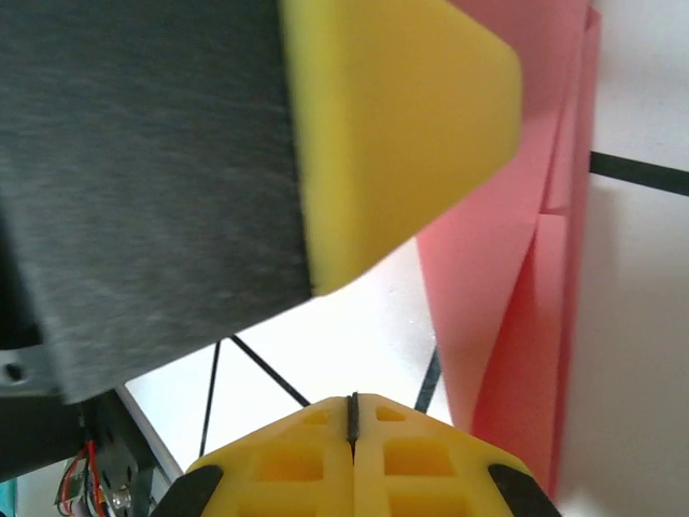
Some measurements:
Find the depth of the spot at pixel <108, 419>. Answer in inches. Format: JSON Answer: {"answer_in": 10.8}
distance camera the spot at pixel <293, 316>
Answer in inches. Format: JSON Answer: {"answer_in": 6.0}
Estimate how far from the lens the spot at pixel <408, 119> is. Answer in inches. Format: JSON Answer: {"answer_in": 1.8}
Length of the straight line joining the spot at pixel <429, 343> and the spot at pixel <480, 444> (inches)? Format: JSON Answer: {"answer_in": 1.8}
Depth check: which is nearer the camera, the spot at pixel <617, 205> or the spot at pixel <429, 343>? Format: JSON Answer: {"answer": "spot at pixel <617, 205>"}
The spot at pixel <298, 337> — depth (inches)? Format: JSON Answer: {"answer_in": 5.9}
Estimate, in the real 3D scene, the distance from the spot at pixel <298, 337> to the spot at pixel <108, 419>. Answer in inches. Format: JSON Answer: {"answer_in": 7.9}
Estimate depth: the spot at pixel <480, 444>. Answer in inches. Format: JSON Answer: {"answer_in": 2.7}
